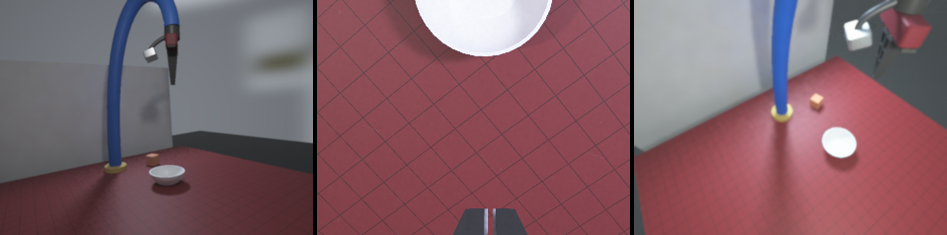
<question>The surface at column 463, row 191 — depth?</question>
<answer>Approximately 464 mm.</answer>
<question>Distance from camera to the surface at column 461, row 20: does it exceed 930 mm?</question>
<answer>No.</answer>
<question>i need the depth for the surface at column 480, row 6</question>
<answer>390 mm from the camera.</answer>
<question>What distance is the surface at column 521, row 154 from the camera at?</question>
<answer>It's roughly 443 mm from the lens.</answer>
